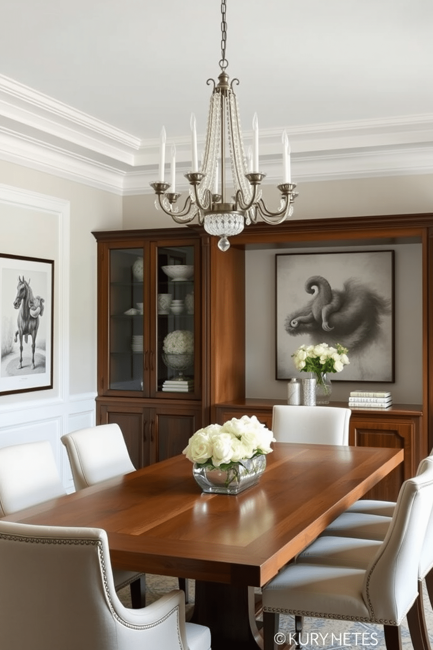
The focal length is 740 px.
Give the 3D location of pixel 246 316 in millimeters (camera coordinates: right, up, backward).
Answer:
(235, 64, -5785)

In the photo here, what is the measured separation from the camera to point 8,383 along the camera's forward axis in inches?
186

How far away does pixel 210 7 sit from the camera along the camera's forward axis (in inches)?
124

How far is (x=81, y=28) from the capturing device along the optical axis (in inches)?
133

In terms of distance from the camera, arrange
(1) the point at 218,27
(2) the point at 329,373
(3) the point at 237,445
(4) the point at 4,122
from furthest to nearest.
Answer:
(2) the point at 329,373 → (4) the point at 4,122 → (1) the point at 218,27 → (3) the point at 237,445

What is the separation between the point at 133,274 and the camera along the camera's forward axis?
18.5 feet

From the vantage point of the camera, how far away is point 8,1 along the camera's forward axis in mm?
3092

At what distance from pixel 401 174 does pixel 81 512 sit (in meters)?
3.66

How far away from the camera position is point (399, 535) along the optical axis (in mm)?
2365

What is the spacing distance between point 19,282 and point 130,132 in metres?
1.32

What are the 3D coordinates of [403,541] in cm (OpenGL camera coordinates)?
(60, -70, -237)

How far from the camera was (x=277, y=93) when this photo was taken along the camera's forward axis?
434 centimetres

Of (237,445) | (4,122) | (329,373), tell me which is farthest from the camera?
(329,373)

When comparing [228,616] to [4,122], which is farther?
[4,122]

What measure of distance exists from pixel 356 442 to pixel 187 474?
6.48ft

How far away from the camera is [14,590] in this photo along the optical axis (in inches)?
74.7

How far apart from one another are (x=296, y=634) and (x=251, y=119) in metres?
3.23

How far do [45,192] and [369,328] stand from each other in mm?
2500

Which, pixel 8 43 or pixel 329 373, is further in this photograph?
pixel 329 373

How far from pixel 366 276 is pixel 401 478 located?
4.85 feet

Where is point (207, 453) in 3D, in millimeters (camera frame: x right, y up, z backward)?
(-31, -470, -2699)

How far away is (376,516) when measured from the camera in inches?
134

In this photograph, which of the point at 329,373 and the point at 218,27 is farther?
the point at 329,373
